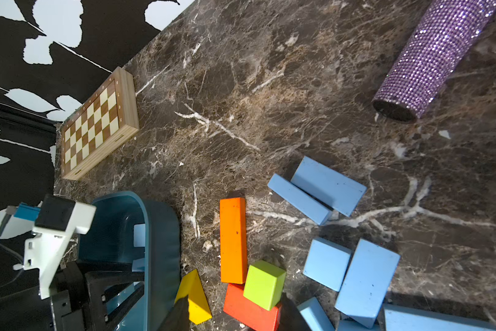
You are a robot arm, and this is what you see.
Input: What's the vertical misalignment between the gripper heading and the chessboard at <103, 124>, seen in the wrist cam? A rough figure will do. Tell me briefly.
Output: 9 millimeters up relative to the gripper axis.
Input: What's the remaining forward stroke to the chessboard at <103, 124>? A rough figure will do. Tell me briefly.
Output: 338 millimeters along the approach axis.
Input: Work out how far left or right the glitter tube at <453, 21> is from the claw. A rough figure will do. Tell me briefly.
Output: About 153 millimeters right.
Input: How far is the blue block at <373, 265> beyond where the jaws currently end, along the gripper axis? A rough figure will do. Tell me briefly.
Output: The blue block at <373, 265>: 62 millimeters.
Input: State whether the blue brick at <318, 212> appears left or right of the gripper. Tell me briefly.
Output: Hmm, right.
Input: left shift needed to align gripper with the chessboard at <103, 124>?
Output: yes
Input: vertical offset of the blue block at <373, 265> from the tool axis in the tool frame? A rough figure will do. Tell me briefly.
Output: Move the gripper 42 millimeters down.
